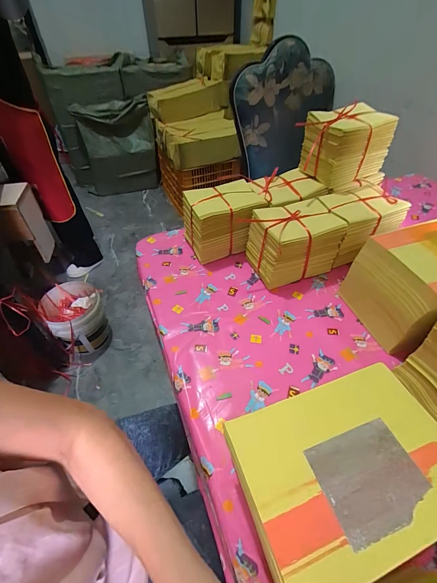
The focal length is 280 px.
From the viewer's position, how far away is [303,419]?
0.33 meters

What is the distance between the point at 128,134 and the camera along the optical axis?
2283 millimetres

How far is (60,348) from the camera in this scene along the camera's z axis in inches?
49.21

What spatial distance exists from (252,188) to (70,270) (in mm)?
1467

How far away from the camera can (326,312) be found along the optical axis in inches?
22.73

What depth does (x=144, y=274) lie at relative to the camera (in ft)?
2.16

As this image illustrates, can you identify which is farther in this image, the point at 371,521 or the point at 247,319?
the point at 247,319

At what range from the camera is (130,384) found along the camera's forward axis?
4.325 feet

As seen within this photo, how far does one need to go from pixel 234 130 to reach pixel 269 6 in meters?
0.74

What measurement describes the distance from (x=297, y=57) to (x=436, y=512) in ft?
4.25

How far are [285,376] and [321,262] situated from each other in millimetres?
268

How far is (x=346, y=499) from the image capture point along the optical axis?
0.28 m

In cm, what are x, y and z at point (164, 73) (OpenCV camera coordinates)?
(-41.1, -164.7, 214.0)

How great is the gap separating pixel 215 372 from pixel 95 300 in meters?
0.95

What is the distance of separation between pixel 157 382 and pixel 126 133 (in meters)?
1.99

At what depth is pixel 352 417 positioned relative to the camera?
1.078 feet

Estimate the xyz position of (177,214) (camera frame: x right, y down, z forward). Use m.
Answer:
(-0.327, -0.620, 2.270)

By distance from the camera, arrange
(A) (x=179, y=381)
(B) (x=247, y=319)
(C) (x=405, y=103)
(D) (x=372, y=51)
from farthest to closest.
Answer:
(C) (x=405, y=103) → (D) (x=372, y=51) → (B) (x=247, y=319) → (A) (x=179, y=381)

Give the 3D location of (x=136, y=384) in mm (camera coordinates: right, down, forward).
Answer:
(-381, 436, 1320)

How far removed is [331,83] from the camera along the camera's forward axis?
3.717ft

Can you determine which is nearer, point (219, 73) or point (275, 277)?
point (275, 277)

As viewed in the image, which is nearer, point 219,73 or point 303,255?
point 303,255

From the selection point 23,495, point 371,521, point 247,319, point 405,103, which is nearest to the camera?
point 23,495
